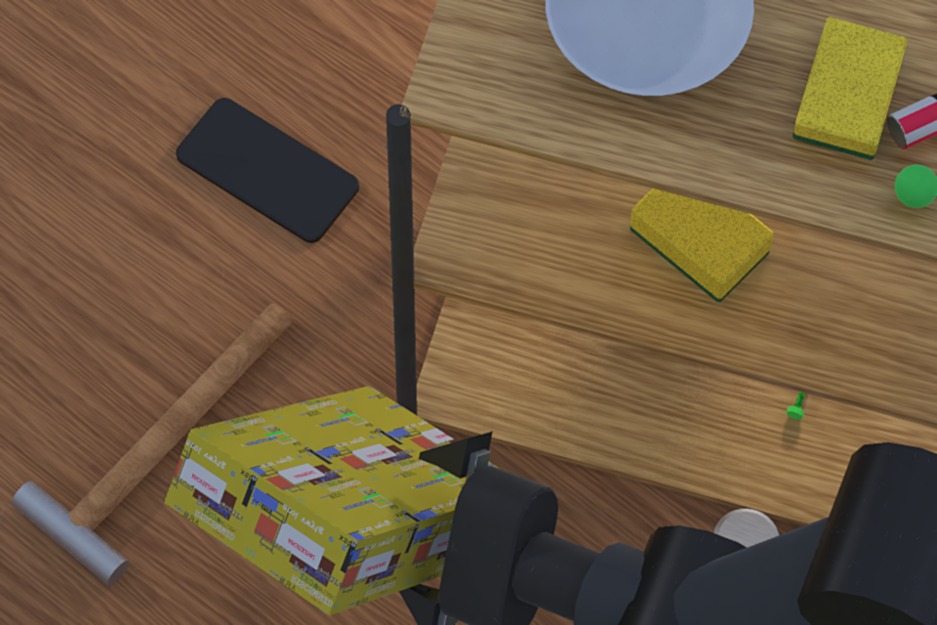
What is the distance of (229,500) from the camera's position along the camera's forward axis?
81.68 inches

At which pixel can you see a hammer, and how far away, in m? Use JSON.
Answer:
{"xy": [144, 455], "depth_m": 2.516}

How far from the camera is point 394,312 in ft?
7.72

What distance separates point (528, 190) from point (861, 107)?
0.37 meters

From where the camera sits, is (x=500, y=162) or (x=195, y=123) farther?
(x=195, y=123)

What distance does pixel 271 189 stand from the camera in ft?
8.67

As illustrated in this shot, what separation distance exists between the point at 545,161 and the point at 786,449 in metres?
0.37

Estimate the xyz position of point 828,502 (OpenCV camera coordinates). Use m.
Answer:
(0.304, 0.160, 2.519)

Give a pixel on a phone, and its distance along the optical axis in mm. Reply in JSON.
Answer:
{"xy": [267, 170], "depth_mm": 2649}

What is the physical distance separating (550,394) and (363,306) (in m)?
0.18

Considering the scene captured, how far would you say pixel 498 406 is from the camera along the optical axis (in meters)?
2.55

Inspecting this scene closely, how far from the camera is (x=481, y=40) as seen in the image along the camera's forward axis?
2.09 meters

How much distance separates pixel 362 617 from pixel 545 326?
0.999 feet

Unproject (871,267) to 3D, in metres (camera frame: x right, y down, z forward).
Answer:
(0.312, -0.035, 2.317)

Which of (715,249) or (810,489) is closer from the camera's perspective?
(715,249)

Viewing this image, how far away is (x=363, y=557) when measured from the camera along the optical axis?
2.04 metres

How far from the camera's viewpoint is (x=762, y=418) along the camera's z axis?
2.55 metres

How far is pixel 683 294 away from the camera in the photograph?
90.77 inches

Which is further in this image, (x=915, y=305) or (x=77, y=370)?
(x=77, y=370)
